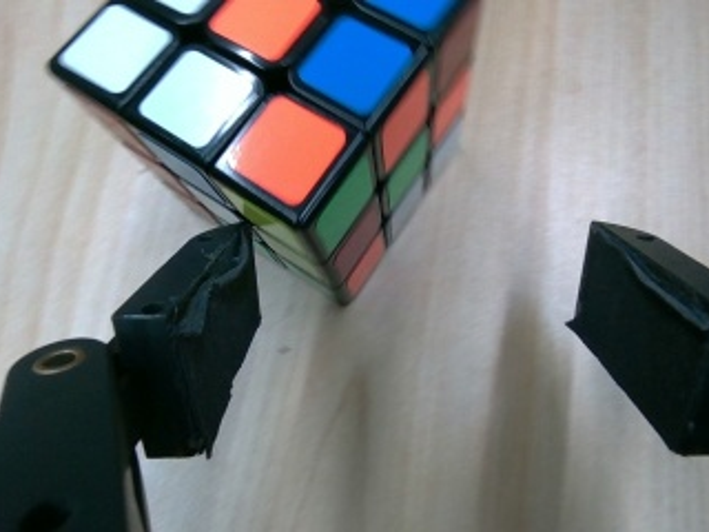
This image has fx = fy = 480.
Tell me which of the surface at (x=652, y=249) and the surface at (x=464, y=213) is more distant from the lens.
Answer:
the surface at (x=464, y=213)
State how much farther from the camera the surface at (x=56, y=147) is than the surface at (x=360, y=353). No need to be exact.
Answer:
around 3 cm
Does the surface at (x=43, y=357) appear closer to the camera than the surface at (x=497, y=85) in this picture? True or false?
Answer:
true
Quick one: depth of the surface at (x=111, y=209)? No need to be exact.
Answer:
around 14 cm
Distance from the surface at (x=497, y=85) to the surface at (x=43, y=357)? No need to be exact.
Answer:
around 13 cm
